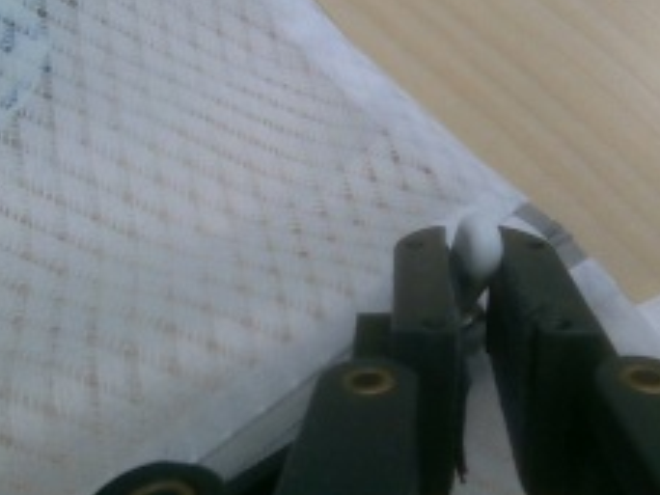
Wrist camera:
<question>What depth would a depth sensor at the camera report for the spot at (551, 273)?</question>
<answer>3.3 inches</answer>
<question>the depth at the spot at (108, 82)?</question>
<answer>6.0 inches</answer>
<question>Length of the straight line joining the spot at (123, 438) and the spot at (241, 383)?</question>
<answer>0.9 inches</answer>
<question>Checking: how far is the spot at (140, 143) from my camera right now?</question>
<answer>5.8 inches</answer>
